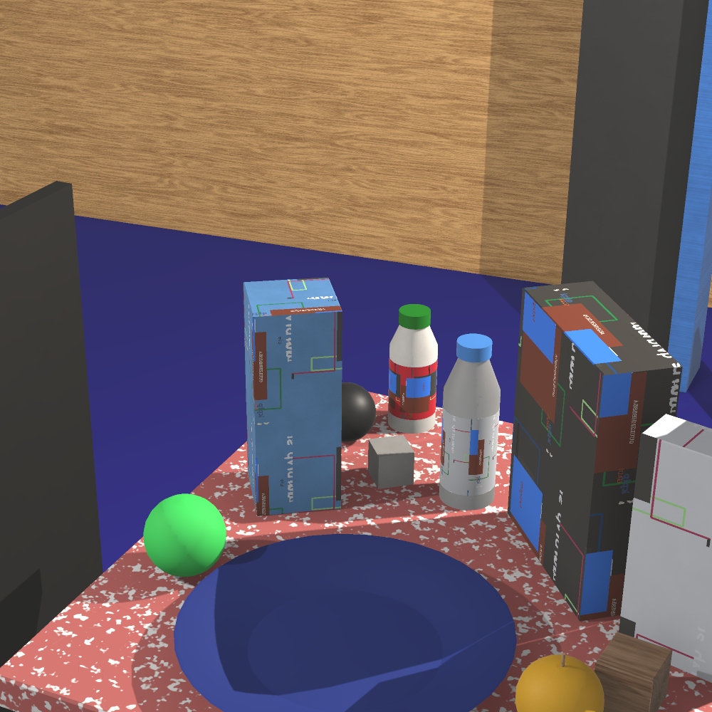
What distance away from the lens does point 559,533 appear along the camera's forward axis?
114.1 centimetres

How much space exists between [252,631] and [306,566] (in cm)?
8.5

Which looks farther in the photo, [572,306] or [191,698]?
[572,306]

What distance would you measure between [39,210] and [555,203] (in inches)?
88.82

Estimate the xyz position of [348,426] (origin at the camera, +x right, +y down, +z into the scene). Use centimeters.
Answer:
(-0.7, 6.6, 134.0)

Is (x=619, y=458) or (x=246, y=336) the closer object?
(x=619, y=458)

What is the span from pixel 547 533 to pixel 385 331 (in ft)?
7.38

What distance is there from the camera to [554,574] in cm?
116.1

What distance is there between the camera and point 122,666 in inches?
41.84

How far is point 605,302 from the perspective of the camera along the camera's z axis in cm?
113.9

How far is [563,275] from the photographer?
10.629 feet

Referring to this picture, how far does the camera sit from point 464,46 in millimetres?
3492

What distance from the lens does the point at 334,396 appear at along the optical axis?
1.21 meters

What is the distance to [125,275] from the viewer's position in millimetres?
3693

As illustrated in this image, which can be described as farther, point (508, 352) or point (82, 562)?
point (508, 352)

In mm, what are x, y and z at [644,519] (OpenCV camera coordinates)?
(208, 118, 1039)

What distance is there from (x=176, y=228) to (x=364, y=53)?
0.77 metres
